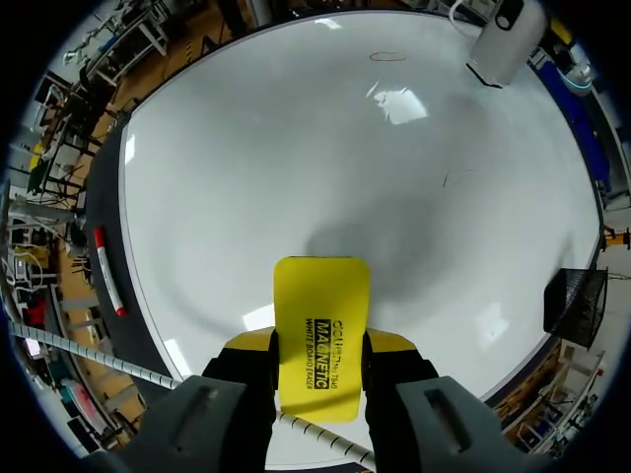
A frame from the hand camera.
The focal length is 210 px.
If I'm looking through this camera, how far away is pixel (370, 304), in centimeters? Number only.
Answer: 15.3
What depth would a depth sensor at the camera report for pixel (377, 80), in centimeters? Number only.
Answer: 16.3
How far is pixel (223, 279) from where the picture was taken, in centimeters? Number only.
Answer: 16.1
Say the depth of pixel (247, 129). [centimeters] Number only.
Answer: 16.7
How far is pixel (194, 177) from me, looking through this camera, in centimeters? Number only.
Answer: 16.8
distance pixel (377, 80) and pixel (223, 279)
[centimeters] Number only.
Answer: 24.5
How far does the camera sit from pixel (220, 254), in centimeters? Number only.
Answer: 16.2
